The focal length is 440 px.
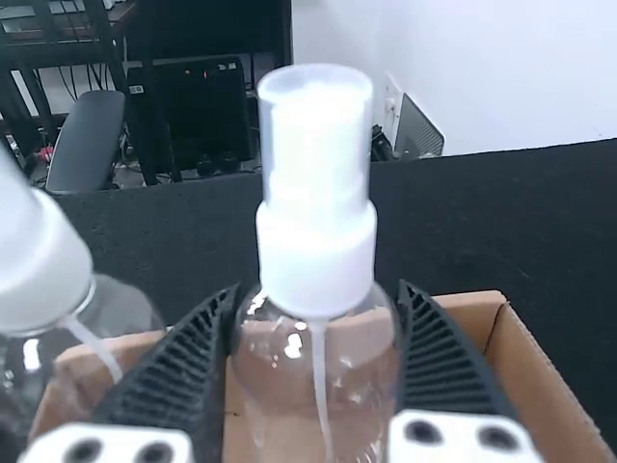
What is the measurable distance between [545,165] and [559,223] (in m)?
0.05

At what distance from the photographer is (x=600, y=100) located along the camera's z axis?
1.837ft

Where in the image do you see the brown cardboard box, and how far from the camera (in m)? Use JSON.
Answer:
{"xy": [540, 370], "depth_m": 0.136}

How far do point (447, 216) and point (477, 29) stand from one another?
0.74m

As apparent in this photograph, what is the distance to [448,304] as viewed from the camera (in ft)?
0.49

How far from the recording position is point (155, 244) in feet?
0.77

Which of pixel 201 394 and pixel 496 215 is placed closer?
pixel 201 394

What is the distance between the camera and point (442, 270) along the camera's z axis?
8.65 inches

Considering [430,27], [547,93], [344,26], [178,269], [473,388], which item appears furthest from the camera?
[344,26]

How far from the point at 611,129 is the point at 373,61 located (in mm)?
1126

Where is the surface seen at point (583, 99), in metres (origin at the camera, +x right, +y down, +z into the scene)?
(0.378, -0.170, 0.590)

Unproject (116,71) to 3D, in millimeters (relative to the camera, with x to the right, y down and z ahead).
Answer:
(-400, -331, 945)

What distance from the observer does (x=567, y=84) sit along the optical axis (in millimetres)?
616

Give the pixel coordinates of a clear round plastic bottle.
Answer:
(308, 358)

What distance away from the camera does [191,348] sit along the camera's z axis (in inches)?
3.96

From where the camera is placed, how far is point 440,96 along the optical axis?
105.0cm

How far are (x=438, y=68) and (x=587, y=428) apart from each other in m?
1.05

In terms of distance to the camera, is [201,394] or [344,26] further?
[344,26]

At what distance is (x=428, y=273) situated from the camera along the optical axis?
0.22 m
